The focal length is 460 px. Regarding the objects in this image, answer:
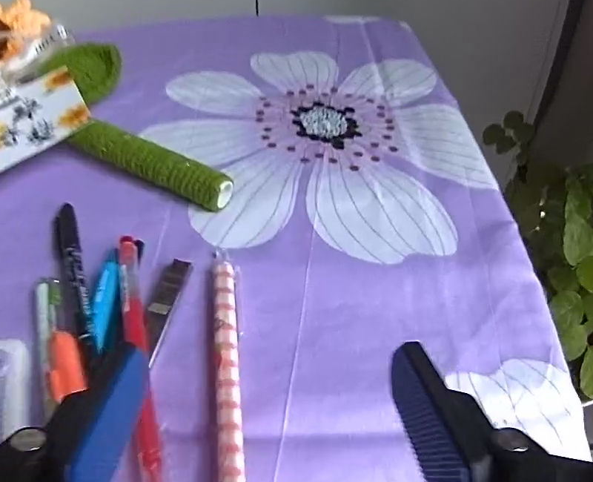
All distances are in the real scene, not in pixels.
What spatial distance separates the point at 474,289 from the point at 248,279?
115 millimetres

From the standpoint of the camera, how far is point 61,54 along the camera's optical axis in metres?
0.326

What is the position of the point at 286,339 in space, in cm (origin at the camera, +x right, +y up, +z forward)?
(-0.4, -4.4, 20.4)

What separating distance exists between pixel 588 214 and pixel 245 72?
356mm

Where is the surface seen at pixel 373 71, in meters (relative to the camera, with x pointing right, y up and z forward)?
(0.066, 0.142, 0.364)

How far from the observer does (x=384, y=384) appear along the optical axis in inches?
7.45

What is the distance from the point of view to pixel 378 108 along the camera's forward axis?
0.329 m

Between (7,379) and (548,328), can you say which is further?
(548,328)

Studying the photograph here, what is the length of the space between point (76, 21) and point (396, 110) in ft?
1.858

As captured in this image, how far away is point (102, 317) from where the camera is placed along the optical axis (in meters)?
0.196

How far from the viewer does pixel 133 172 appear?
10.59 inches

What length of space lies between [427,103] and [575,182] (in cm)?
21.2

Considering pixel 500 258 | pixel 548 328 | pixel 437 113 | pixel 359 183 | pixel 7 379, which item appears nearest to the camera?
pixel 7 379

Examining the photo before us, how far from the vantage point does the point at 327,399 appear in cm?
18.5

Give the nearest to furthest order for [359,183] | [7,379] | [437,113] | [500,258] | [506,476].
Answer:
[506,476]
[7,379]
[500,258]
[359,183]
[437,113]

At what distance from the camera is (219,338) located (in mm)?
195

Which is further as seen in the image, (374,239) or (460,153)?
(460,153)

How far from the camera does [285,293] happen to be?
22.1cm

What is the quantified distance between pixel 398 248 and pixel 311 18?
12.36 inches

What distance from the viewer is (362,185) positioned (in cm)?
27.3

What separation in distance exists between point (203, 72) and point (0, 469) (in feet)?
1.169

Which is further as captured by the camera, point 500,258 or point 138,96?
point 138,96

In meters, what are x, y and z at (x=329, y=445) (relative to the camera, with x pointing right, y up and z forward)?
(0.014, -0.082, 0.171)
